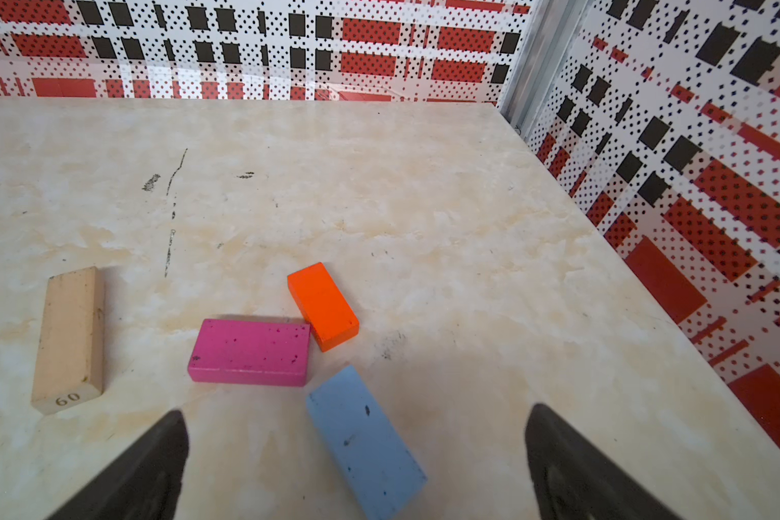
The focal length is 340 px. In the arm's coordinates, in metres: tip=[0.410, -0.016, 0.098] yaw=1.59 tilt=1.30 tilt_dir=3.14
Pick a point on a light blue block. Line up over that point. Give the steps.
Light blue block: at (365, 445)
Where the gripper would land: (333, 511)
Error right in the image ≈ 0.013 m
Error up in the image ≈ 0.021 m
Image right, in the arm's axes = (cos(yaw), sin(yaw)) = (cos(1.59), sin(1.59)) = (-0.019, 1.000)
Image up, in the arm's axes = (-sin(yaw), cos(yaw)) = (-1.000, -0.019)
Move = error right * image right + error up * image up = 0.013 * (-0.019, 1.000) + 0.021 * (-1.000, -0.019) = (-0.021, 0.013) m
New position = tip + move = (0.410, -0.016) + (-0.021, 0.013) = (0.389, -0.003) m
Distance to move = sqrt((-0.021)^2 + 0.013^2) = 0.025 m
Lined up before the move (within 0.02 m)? 0.025 >= 0.02, so no
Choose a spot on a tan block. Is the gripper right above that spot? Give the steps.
Tan block: at (70, 340)
Where the gripper would land: (333, 511)
Error right in the image ≈ -0.142 m
Error up in the image ≈ 0.062 m
Image right, in the arm's axes = (cos(yaw), sin(yaw)) = (cos(1.59), sin(1.59)) = (-0.019, 1.000)
Image up, in the arm's axes = (-sin(yaw), cos(yaw)) = (-1.000, -0.019)
Move = error right * image right + error up * image up = -0.142 * (-0.019, 1.000) + 0.062 * (-1.000, -0.019) = (-0.059, -0.143) m
New position = tip + move = (0.410, -0.016) + (-0.059, -0.143) = (0.351, -0.159) m
Distance to move = sqrt((-0.059)^2 + (-0.143)^2) = 0.155 m
Lined up (within 0.02 m)? 0.155 >= 0.02, so no
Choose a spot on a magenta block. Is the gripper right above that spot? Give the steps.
Magenta block: at (250, 351)
Where the gripper would land: (333, 511)
Error right in the image ≈ -0.049 m
Error up in the image ≈ 0.061 m
Image right, in the arm's axes = (cos(yaw), sin(yaw)) = (cos(1.59), sin(1.59)) = (-0.019, 1.000)
Image up, in the arm's axes = (-sin(yaw), cos(yaw)) = (-1.000, -0.019)
Move = error right * image right + error up * image up = -0.049 * (-0.019, 1.000) + 0.061 * (-1.000, -0.019) = (-0.060, -0.050) m
New position = tip + move = (0.410, -0.016) + (-0.060, -0.050) = (0.350, -0.066) m
Distance to move = sqrt((-0.060)^2 + (-0.050)^2) = 0.078 m
Lined up (within 0.02 m)? 0.078 >= 0.02, so no
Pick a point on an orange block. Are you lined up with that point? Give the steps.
Orange block: at (322, 305)
Where the gripper would land: (333, 511)
Error right in the image ≈ -0.011 m
Error up in the image ≈ 0.092 m
Image right, in the arm's axes = (cos(yaw), sin(yaw)) = (cos(1.59), sin(1.59)) = (-0.019, 1.000)
Image up, in the arm's axes = (-sin(yaw), cos(yaw)) = (-1.000, -0.019)
Move = error right * image right + error up * image up = -0.011 * (-0.019, 1.000) + 0.092 * (-1.000, -0.019) = (-0.092, -0.013) m
New position = tip + move = (0.410, -0.016) + (-0.092, -0.013) = (0.318, -0.029) m
Distance to move = sqrt((-0.092)^2 + (-0.013)^2) = 0.093 m
Lined up (within 0.02 m)? 0.093 >= 0.02, so no
